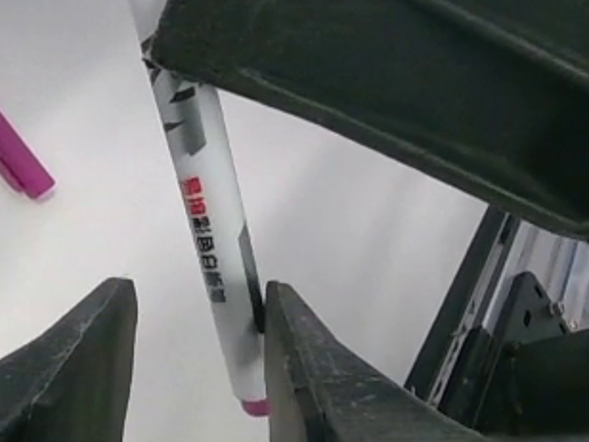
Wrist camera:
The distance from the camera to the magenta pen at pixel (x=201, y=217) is 0.129 m.
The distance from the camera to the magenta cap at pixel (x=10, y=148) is 0.272 m.
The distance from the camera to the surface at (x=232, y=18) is 0.106 m.
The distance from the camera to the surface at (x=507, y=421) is 0.454 m.
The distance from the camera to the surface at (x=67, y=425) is 0.087 m.
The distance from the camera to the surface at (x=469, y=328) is 0.485 m.
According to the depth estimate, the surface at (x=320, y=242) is 0.404 m from the camera.
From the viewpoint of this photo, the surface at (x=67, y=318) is 0.118 m away.
